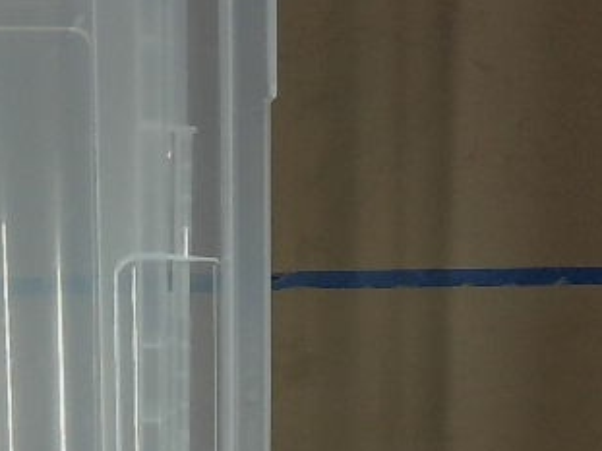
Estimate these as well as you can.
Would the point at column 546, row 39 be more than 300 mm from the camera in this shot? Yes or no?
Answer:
yes
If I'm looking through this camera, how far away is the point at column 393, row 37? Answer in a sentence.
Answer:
It's 495 mm away.
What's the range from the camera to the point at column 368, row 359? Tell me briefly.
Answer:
Depth: 501 mm.
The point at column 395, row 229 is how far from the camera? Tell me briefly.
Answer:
Estimated at 500 mm.
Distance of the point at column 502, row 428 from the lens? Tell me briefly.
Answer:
Around 510 mm.
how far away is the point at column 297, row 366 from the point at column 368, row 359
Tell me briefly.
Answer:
40 mm
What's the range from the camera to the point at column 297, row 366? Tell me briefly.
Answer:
497 mm.
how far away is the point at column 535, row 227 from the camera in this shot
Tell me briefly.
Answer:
Somewhere near 507 mm.
